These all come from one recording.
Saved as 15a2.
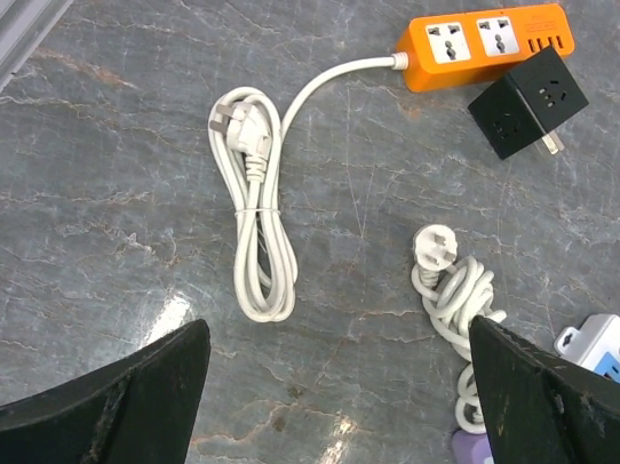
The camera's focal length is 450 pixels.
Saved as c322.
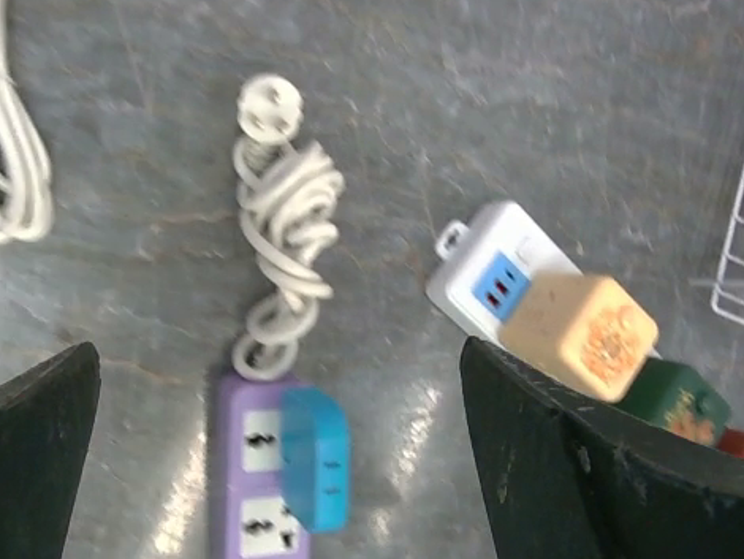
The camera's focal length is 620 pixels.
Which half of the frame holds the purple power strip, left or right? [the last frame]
Left.

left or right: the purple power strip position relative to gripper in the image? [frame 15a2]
Right.

